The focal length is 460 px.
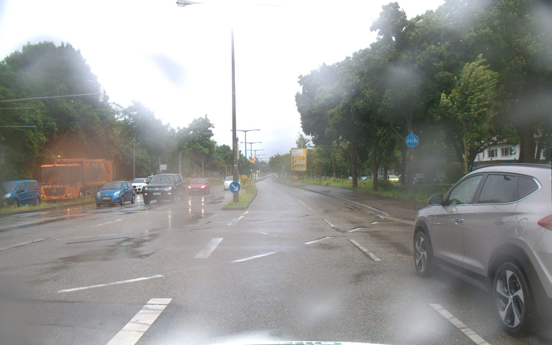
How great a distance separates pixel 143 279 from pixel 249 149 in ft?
55.9

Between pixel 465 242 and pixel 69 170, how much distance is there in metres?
34.0

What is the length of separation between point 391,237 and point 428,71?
60.7 ft

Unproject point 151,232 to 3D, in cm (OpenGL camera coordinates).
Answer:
(-367, -171, -1321)

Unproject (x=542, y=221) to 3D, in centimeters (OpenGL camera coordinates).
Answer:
(237, -44, -420)

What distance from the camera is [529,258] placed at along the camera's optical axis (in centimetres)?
407

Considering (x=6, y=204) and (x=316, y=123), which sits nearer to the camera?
(x=6, y=204)

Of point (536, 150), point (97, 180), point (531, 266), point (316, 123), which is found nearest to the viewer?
point (531, 266)

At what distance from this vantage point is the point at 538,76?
28.8m

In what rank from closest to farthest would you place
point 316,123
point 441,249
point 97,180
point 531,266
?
point 531,266, point 441,249, point 97,180, point 316,123

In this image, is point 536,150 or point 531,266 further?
point 536,150

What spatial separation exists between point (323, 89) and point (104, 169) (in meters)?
20.5

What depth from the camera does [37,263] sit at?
8216 mm

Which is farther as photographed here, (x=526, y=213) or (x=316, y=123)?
(x=316, y=123)

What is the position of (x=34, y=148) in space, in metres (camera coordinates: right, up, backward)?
(-29.37, 2.37, -55.43)

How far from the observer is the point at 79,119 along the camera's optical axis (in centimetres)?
6742

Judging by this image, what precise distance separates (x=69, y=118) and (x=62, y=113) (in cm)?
312

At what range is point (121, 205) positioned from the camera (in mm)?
28096

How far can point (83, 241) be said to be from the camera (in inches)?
445

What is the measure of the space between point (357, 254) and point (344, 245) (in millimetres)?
1486

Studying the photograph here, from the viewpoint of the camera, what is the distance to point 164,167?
70356 mm

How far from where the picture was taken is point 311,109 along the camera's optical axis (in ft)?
154

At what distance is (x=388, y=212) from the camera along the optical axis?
69.9ft
